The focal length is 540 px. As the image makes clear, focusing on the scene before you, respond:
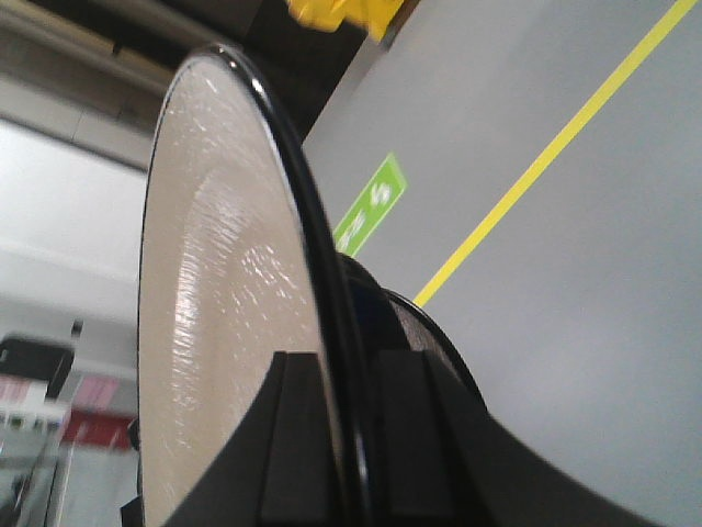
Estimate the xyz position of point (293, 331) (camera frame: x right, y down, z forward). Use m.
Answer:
(-0.017, 0.024, 0.161)

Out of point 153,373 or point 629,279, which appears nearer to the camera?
point 153,373

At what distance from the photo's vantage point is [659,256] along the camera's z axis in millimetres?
1189

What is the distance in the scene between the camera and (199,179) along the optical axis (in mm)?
209

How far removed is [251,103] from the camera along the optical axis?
4.59 inches

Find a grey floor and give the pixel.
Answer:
(592, 329)

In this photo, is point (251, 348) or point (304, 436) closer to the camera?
point (304, 436)

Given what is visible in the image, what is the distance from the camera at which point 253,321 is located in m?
0.199

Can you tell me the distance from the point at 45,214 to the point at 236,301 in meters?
8.405

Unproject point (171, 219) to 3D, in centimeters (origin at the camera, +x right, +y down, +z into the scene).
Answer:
(-7.8, -1.3, 23.9)

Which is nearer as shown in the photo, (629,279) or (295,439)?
(295,439)

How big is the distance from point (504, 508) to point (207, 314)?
0.188 meters

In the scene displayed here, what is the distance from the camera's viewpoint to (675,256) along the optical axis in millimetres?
1160

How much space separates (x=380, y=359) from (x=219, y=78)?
0.293ft

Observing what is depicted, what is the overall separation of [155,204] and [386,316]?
5.77 inches

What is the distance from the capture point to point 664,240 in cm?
119.3

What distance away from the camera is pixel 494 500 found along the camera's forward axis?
0.215 feet

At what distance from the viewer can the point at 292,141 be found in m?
0.109
